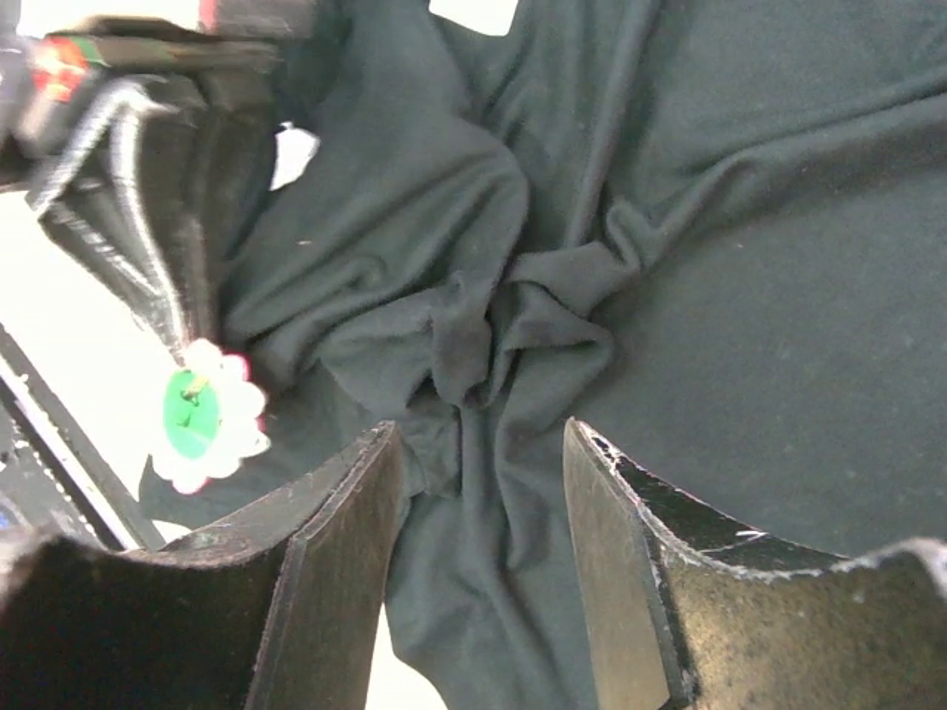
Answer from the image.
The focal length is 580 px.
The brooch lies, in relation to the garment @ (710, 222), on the left side of it in the image.
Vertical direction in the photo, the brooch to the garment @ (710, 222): up.
